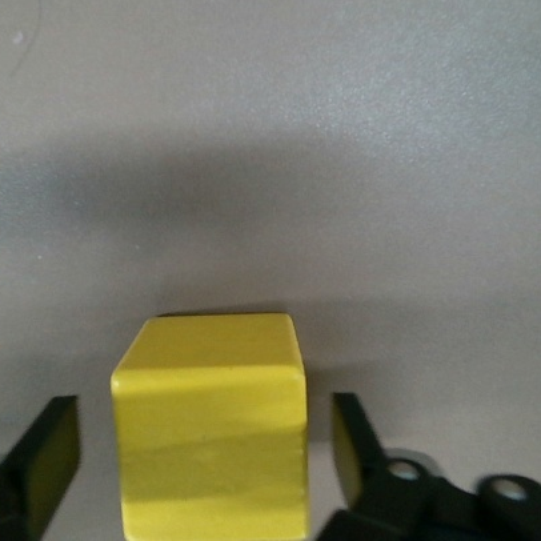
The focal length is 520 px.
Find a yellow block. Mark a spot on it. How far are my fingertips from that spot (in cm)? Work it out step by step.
Where the fingertips would meet: pixel (205, 411), depth ≈ 16.4 cm
Yellow block: pixel (207, 388), depth ≈ 12.7 cm
Ahead = object depth − fingertip depth = 12.7 − 16.4 = -3.7 cm
Right of the fingertips ≈ 0.3 cm
Down from the fingertips ≈ -1.9 cm
Distance = √(ahead² + right² + down²) = √((-3.7)² + 0.3² + (-1.9)²) = 4.2 cm
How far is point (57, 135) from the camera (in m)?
0.173
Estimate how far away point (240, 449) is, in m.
0.127
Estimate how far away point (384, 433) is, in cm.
17.8
